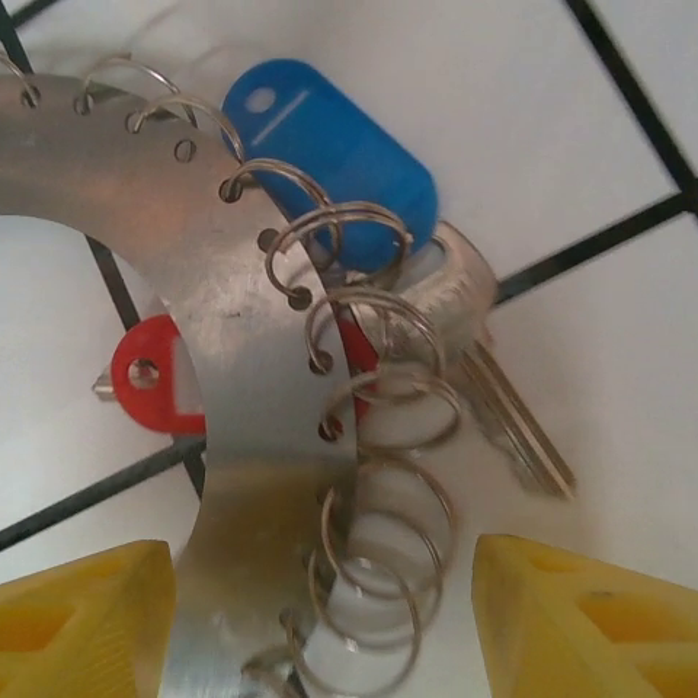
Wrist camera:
| the red tag at (153, 381) separation from fingertips (cm) | 5 |
| finger alignment to the blue tag at (332, 146) (cm) | right by 0 and up by 6 |
| forward distance from the fingertips along the gripper's axis to the blue tag at (332, 146) (cm) | 4 |
